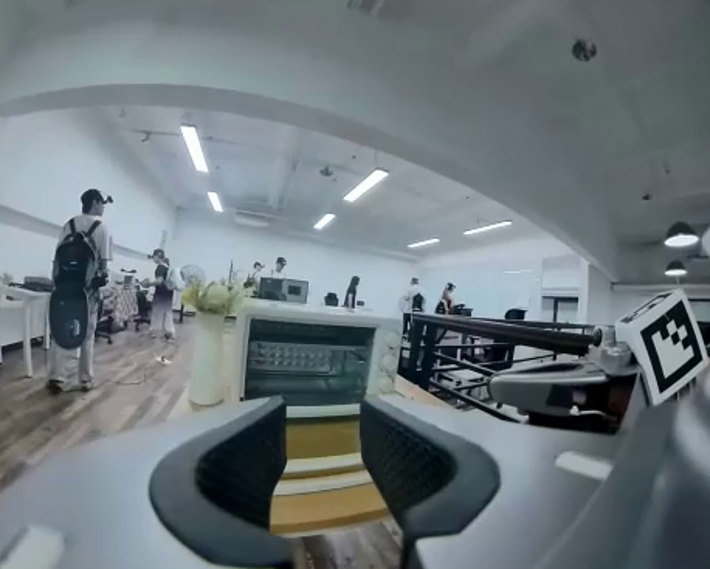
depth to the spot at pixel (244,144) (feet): 10.9
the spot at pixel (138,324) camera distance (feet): 11.1
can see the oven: Yes.
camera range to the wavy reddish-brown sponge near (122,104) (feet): Not visible.
